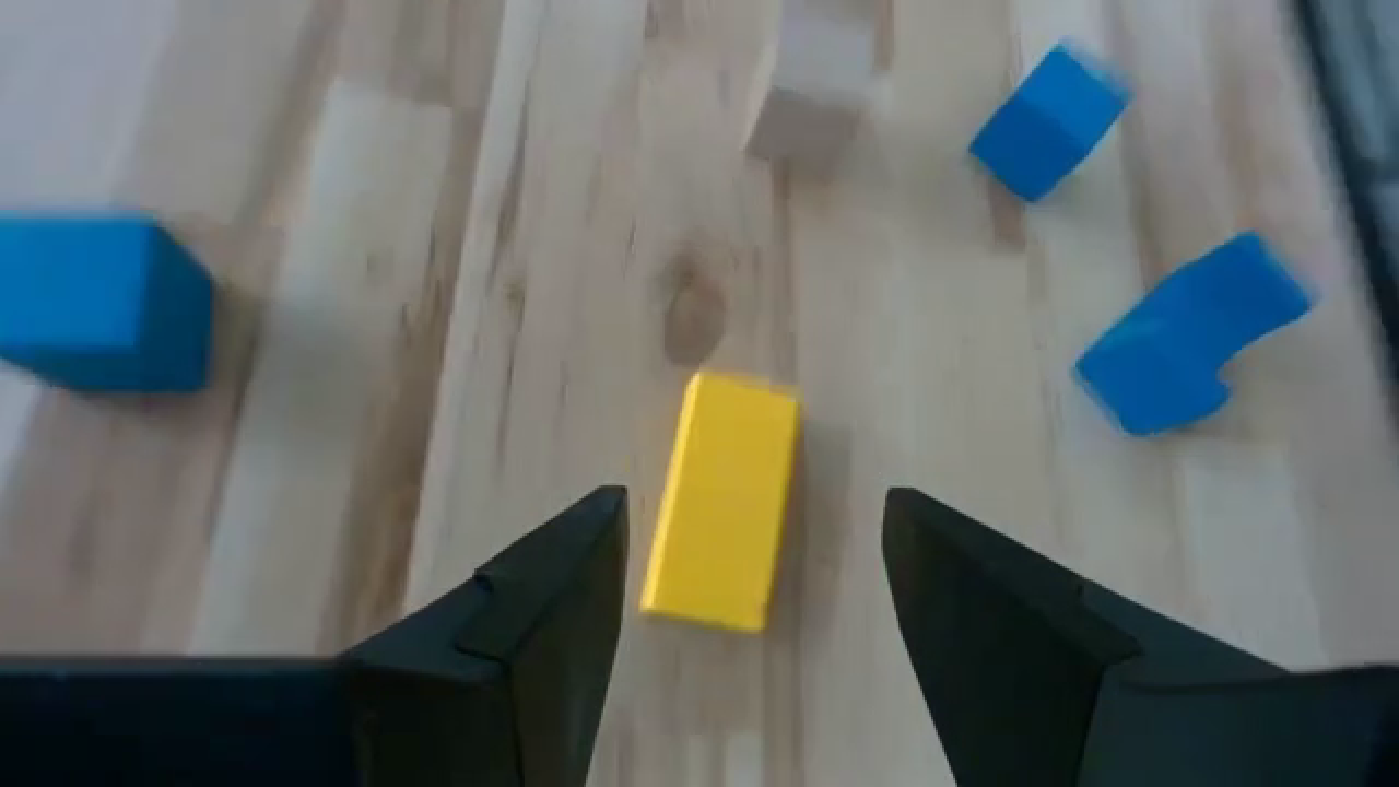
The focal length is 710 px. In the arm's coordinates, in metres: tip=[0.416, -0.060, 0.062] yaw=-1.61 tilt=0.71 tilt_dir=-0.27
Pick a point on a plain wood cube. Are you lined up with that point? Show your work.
Plain wood cube: pixel (814, 106)
Going straight down, the gripper lands at: (698, 566)
Offset right in the image ≈ 0.031 m
Offset up in the image ≈ 0.127 m
Image right, in the arm's axes = (cos(yaw), sin(yaw)) = (cos(-1.61), sin(-1.61)) = (-0.039, -0.999)
Image up, in the arm's axes = (-sin(yaw), cos(yaw)) = (0.999, -0.039)
Move = offset right × image right + offset up × image up = 0.031 × (-0.039, -0.999) + 0.127 × (0.999, -0.039) = (0.126, -0.036) m
Target = tip + move = (0.416, -0.060) + (0.126, -0.036) = (0.542, -0.096) m
Distance to move = √(0.126² + (-0.036)²) = 0.131 m
Lined up (within 0.02 m)? 0.131 ≥ 0.02, so no
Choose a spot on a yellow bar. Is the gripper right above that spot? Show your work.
Yellow bar: pixel (722, 501)
Going straight down, the gripper lands at: (698, 566)
Offset right in the image ≈ 0.005 m
Offset up in the image ≈ 0.015 m
Image right, in the arm's axes = (cos(yaw), sin(yaw)) = (cos(-1.61), sin(-1.61)) = (-0.039, -0.999)
Image up, in the arm's axes = (-sin(yaw), cos(yaw)) = (0.999, -0.039)
Move = offset right × image right + offset up × image up = 0.005 × (-0.039, -0.999) + 0.015 × (0.999, -0.039) = (0.015, -0.006) m
Target = tip + move = (0.416, -0.060) + (0.015, -0.006) = (0.431, -0.066) m
Distance to move = √(0.015² + (-0.006)²) = 0.016 m
Lined up (within 0.02 m)? 0.016 < 0.02, so yes
